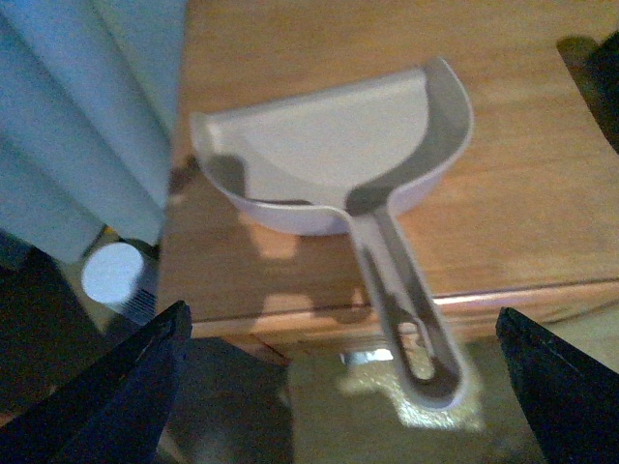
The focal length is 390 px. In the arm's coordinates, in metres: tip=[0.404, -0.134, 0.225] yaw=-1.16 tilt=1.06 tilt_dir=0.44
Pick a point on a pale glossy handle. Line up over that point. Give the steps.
Pale glossy handle: at (400, 299)
Going straight down, the gripper lands at: (330, 443)
Gap right in the image: about 0.043 m
Gap up in the image: about 0.059 m
Image right, in the arm's axes = (cos(yaw), sin(yaw)) = (cos(-1.16), sin(-1.16)) = (0.399, -0.917)
Image up, in the arm's axes = (-sin(yaw), cos(yaw)) = (0.917, 0.399)
Move = gap right * image right + gap up * image up = 0.043 * (0.399, -0.917) + 0.059 * (0.917, 0.399) = (0.071, -0.016) m
Target = tip + move = (0.404, -0.134) + (0.071, -0.016) = (0.475, -0.150) m
Length of the move = sqrt(0.071^2 + (-0.016)^2) = 0.073 m
Lined up to begin with (within 0.02 m)? 0.073 >= 0.02, so no
